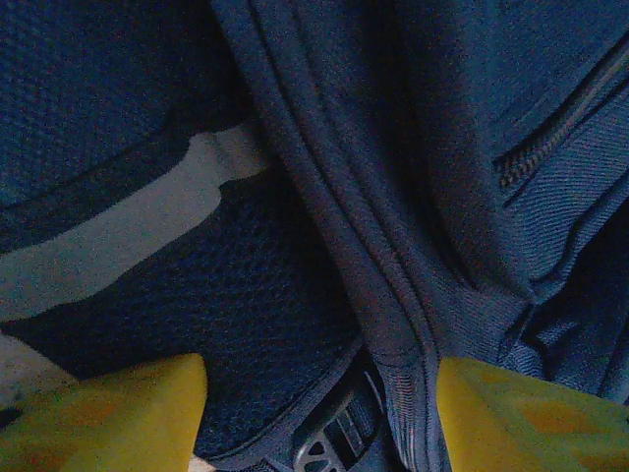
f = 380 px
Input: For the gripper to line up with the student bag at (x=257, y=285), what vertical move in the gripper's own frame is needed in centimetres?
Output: up 2.3
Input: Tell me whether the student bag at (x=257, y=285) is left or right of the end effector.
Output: left
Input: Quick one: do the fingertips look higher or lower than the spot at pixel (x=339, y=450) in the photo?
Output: higher
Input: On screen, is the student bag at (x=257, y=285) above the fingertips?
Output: yes
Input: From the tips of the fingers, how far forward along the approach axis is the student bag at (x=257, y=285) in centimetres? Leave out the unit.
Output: 0.5
